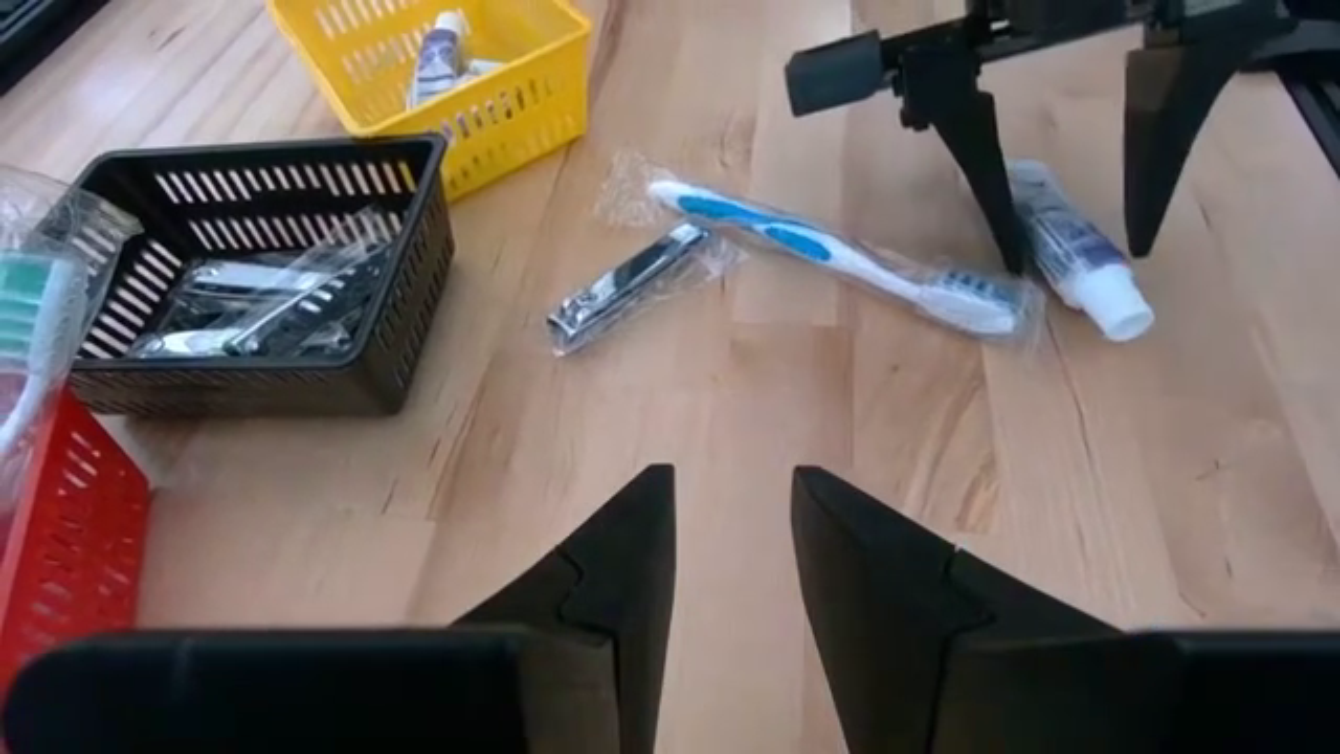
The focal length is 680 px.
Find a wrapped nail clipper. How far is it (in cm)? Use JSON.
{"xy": [627, 292], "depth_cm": 26.9}
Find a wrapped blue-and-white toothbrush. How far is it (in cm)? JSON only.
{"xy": [836, 246], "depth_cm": 26.4}
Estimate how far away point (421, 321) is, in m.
0.26
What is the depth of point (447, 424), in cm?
24.9
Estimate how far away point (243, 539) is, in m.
0.23
